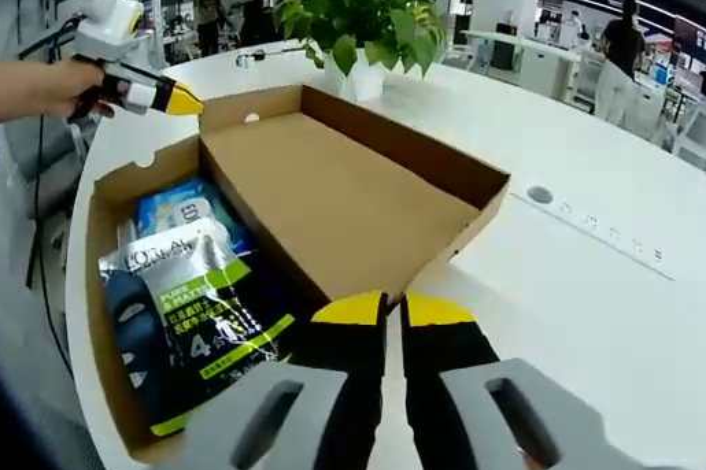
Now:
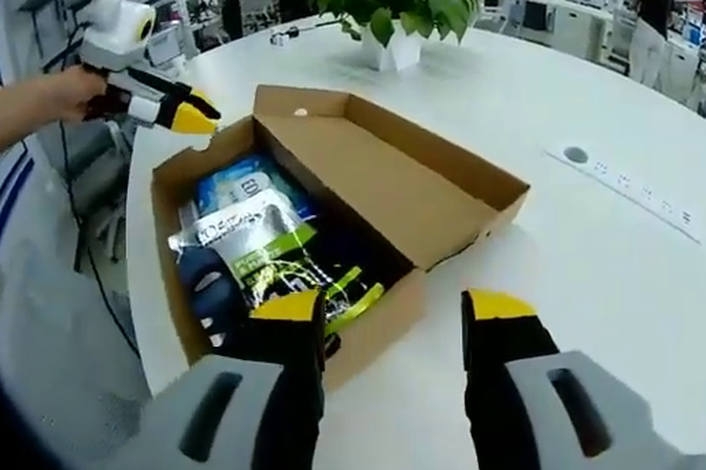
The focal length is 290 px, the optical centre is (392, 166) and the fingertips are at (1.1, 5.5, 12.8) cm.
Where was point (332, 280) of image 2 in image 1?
[261, 328]
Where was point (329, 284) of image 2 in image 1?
[257, 332]
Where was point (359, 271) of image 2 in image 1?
[292, 321]
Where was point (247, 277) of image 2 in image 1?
[171, 314]
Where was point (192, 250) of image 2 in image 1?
[120, 275]
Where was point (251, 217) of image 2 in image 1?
[183, 246]
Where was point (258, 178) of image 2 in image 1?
[199, 204]
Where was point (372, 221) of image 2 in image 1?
[300, 262]
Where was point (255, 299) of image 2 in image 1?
[178, 339]
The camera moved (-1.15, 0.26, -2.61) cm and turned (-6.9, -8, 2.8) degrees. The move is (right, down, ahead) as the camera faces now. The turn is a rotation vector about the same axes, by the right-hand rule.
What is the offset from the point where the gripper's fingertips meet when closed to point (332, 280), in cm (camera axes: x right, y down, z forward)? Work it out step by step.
In image 1: (261, 328)
Lens distortion: too large to triangulate
Depth ≈ 18.9 cm
Right of the camera ≈ -4.2 cm
Down from the camera ≈ 8.0 cm
From the fingertips = (right, down, depth) − fingertips = (-4.2, 8.0, 18.9) − (1.1, 5.5, 12.8) = (-5.3, 2.5, 6.1) cm
Would closing now pinch that exact spot? no
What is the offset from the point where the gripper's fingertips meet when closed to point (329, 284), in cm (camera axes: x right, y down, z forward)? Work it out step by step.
In image 1: (257, 332)
Lens distortion: too large to triangulate
Depth ≈ 18.6 cm
Right of the camera ≈ -4.3 cm
Down from the camera ≈ 8.2 cm
From the fingertips = (right, down, depth) − fingertips = (-4.3, 8.2, 18.6) − (1.1, 5.5, 12.8) = (-5.4, 2.7, 5.8) cm
Would closing now pinch that exact spot? no
